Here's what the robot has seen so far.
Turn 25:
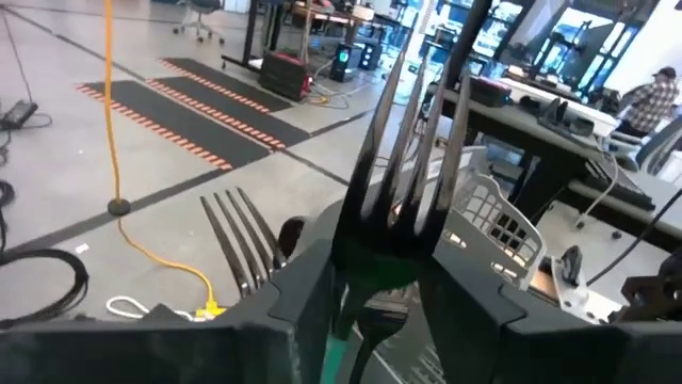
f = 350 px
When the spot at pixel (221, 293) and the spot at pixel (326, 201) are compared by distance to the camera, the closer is the spot at pixel (221, 293).
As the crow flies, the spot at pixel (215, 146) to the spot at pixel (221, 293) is one hundred twenty-six centimetres.
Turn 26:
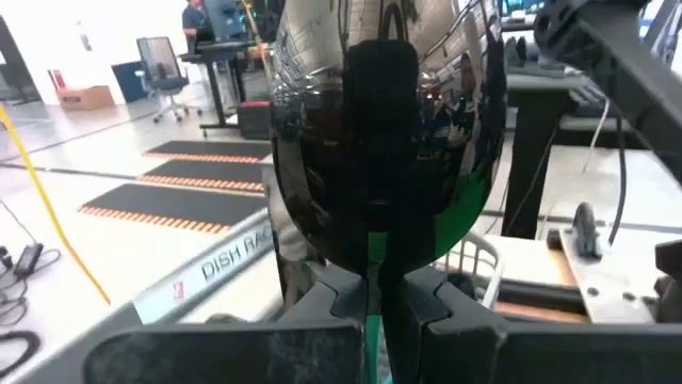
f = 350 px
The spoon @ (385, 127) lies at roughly seven centimetres from the camera.
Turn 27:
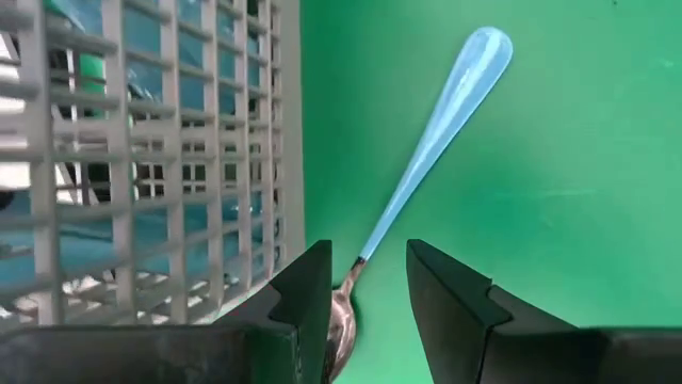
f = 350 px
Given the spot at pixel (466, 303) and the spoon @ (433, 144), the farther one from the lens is the spoon @ (433, 144).
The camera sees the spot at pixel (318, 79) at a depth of fifteen centimetres.
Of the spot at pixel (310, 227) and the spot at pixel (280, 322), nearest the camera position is the spot at pixel (280, 322).
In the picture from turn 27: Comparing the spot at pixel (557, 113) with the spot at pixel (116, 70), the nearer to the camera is the spot at pixel (116, 70).
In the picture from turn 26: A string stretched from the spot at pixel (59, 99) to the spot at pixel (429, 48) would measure six hundred fifty-seven centimetres.
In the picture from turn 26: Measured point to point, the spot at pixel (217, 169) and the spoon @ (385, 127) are three hundred fifteen centimetres apart.
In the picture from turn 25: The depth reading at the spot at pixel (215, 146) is two hundred thirty-four centimetres.
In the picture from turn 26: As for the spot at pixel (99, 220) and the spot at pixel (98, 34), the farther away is the spot at pixel (98, 34).
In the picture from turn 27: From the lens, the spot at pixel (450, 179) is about thirteen centimetres away.
